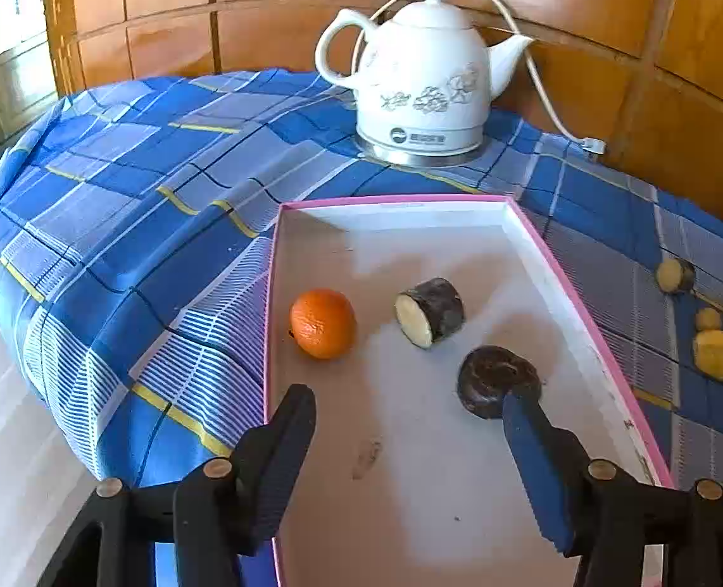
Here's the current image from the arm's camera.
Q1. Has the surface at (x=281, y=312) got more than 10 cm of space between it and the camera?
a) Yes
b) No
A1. a

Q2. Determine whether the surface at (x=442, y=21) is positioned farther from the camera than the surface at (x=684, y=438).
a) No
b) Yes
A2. b

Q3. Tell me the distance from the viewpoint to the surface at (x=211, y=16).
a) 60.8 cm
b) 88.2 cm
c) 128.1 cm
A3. a

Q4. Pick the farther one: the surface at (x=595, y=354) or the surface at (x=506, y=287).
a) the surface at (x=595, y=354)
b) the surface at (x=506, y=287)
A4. b

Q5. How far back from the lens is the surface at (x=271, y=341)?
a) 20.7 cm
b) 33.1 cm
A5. a

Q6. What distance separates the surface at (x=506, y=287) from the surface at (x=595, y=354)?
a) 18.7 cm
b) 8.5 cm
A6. b

